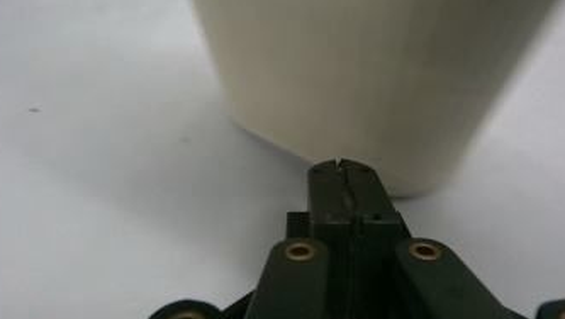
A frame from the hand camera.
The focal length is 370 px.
How far off is the surface at (465, 212) from whoever took this picture? Use a full sentence.
From where the picture was taken, the surface at (465, 212) is about 0.123 m away.
From where this photo was taken, how far away is the surface at (564, 216)? Use a full sentence.
The range from the camera to the surface at (564, 216) is 0.119 m.
Find the depth of the surface at (357, 221). Use a full sentence.
The surface at (357, 221) is at a depth of 0.077 m.
Range to the surface at (99, 235)? Use a full sentence.
The range from the camera to the surface at (99, 235) is 0.133 m.
Judging from the image, how far is the surface at (21, 153) from the surface at (409, 226)? Use a full sentence.
The vector from the surface at (21, 153) to the surface at (409, 226) has a length of 0.154 m.
What is the distance between the camera and the surface at (21, 153)? Use a full sentence.
The distance between the lens and the surface at (21, 153) is 0.155 m.
Please report the distance between the lens and the surface at (409, 226). Use a full sentence.
In camera coordinates, the surface at (409, 226) has a depth of 0.123 m.
